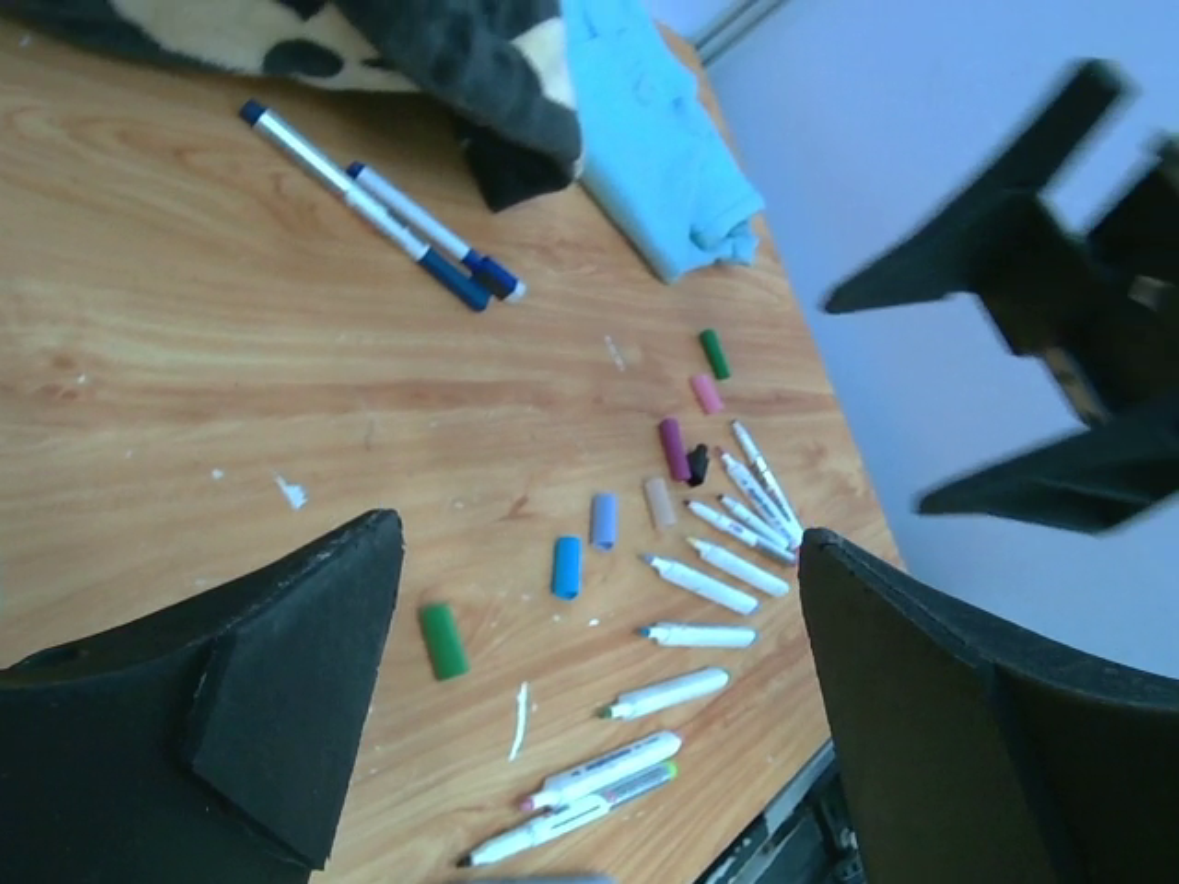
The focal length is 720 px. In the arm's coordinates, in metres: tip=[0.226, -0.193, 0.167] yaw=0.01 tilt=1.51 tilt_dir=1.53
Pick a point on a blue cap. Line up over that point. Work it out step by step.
Blue cap: pixel (566, 553)
Going straight down, the gripper lands at: (262, 687)
Error right in the image ≈ 0.126 m
Error up in the image ≈ 0.097 m
Image right, in the arm's axes = (cos(yaw), sin(yaw)) = (cos(0.01), sin(0.01)) = (1.000, 0.010)
Image up, in the arm's axes = (-sin(yaw), cos(yaw)) = (-0.010, 1.000)
Move = error right × image right + error up × image up = 0.126 × (1.000, 0.010) + 0.097 × (-0.010, 1.000) = (0.125, 0.098) m
Goal = tip + move = (0.226, -0.193) + (0.125, 0.098) = (0.351, -0.095) m
Distance to move = √(0.125² + 0.098²) = 0.159 m
Lined up before the move (within 0.02 m)? 0.159 ≥ 0.02, so no
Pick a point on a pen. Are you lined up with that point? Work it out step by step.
Pen: pixel (264, 120)
Going straight down, the gripper lands at: (262, 687)
Error right in the image ≈ -0.080 m
Error up in the image ≈ 0.231 m
Image right, in the arm's axes = (cos(yaw), sin(yaw)) = (cos(0.01), sin(0.01)) = (1.000, 0.010)
Image up, in the arm's axes = (-sin(yaw), cos(yaw)) = (-0.010, 1.000)
Move = error right × image right + error up × image up = -0.080 × (1.000, 0.010) + 0.231 × (-0.010, 1.000) = (-0.082, 0.230) m
Goal = tip + move = (0.226, -0.193) + (-0.082, 0.230) = (0.144, 0.037) m
Distance to move = √((-0.082)² + 0.230²) = 0.244 m
Lined up (within 0.02 m)? 0.244 ≥ 0.02, so no
